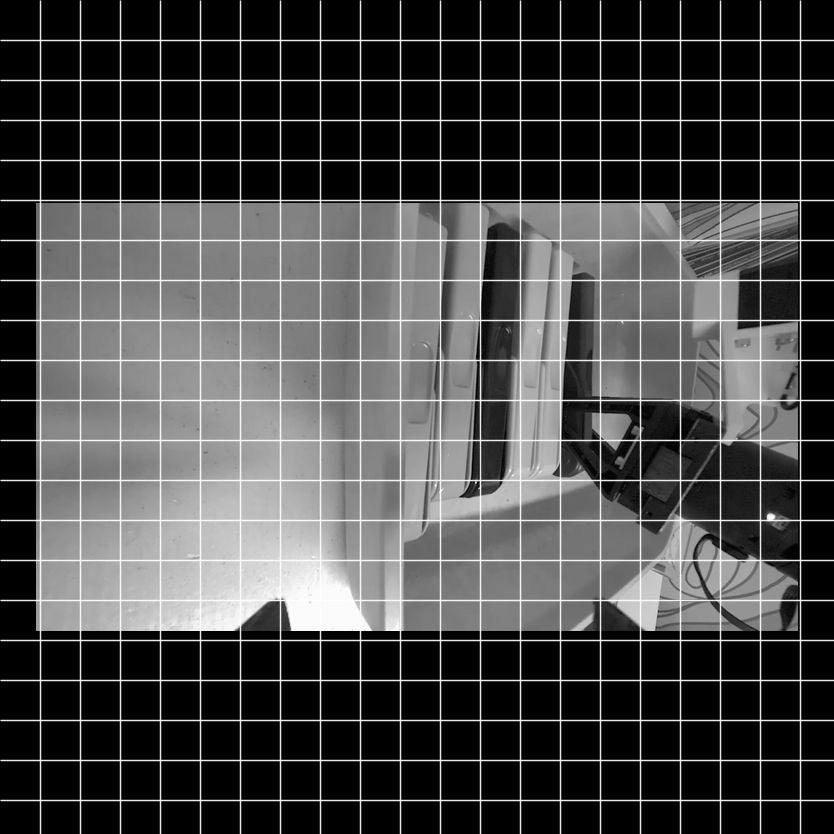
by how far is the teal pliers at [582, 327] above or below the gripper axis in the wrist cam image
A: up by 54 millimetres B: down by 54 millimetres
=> A
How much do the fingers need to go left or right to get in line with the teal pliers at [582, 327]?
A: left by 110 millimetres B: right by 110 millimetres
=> B
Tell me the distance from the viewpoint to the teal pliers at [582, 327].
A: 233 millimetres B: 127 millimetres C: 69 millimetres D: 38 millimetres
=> A
